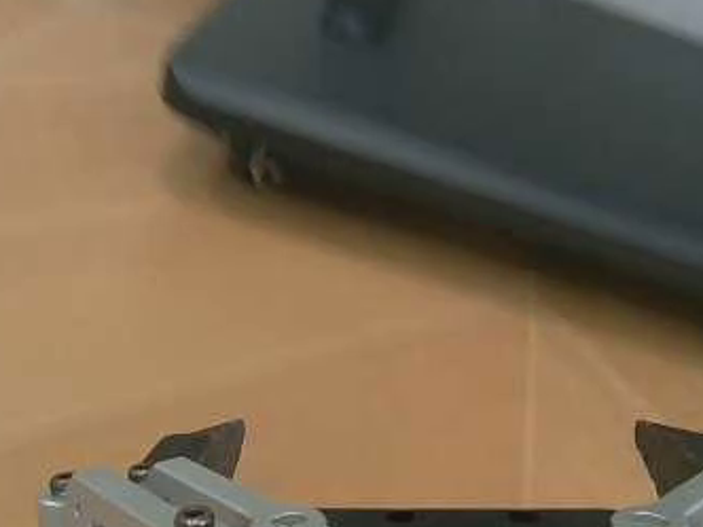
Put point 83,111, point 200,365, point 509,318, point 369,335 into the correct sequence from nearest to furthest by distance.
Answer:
1. point 200,365
2. point 369,335
3. point 509,318
4. point 83,111

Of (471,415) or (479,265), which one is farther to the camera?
(479,265)

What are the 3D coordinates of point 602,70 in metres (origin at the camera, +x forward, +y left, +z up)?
(0.641, -0.199, 0.153)

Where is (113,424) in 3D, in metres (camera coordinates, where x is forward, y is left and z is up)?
(0.364, 0.102, -0.069)

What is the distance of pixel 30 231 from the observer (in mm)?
447

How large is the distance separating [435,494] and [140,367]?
0.15m

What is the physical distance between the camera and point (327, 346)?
0.44 metres

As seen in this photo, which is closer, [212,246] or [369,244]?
[212,246]

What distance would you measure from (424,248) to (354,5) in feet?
0.54

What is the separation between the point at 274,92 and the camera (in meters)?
0.46

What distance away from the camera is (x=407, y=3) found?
63.3cm

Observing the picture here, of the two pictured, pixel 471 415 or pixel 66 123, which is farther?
pixel 66 123

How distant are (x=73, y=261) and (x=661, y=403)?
0.34 metres

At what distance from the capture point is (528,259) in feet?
1.82

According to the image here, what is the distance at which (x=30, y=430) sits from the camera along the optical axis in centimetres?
35.2

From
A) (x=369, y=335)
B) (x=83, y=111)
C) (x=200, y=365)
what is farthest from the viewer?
(x=83, y=111)

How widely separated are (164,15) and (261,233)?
0.980 ft

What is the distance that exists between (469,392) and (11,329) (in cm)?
22.7

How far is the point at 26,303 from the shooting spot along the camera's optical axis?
407 millimetres

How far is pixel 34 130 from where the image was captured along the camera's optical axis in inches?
20.63

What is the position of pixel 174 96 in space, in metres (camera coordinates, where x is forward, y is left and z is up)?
(0.454, 0.095, 0.091)

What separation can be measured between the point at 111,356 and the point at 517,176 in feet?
0.77

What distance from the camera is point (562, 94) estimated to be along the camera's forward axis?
0.57 metres
